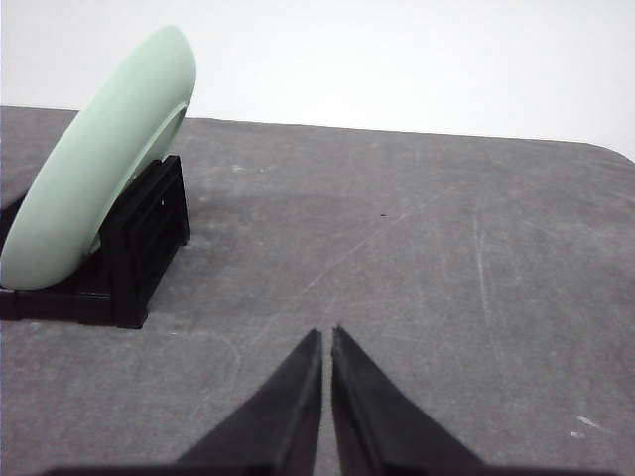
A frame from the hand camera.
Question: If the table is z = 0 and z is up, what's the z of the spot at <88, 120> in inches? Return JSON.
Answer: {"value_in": 5.8}

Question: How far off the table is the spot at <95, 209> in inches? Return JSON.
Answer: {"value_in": 3.9}

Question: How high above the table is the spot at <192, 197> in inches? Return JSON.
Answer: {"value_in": 0.0}

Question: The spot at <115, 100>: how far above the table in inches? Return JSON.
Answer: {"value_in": 6.1}

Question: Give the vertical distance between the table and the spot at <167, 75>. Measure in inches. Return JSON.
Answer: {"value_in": 6.3}

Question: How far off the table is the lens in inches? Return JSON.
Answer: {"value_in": 8.6}

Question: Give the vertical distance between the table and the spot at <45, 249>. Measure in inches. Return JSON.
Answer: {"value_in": 3.3}

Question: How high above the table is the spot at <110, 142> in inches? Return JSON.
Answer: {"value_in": 5.3}

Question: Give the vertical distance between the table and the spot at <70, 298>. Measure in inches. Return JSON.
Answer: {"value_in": 0.8}

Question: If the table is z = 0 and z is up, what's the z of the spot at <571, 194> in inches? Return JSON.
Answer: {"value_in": 0.0}

